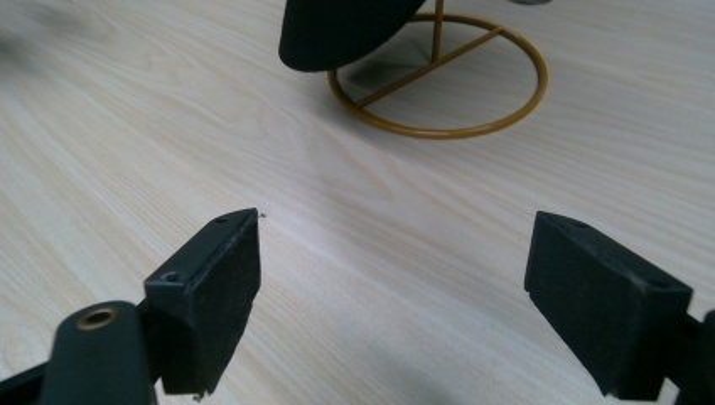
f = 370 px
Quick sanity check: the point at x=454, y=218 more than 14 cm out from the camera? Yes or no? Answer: Yes
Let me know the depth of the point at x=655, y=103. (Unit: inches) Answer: 9.4 in
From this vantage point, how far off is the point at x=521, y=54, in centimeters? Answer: 28.1 cm
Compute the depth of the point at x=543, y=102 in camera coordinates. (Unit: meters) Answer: 0.246 m
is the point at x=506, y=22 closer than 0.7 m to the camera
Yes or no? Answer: Yes
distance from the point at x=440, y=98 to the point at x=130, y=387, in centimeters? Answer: 24.4 cm
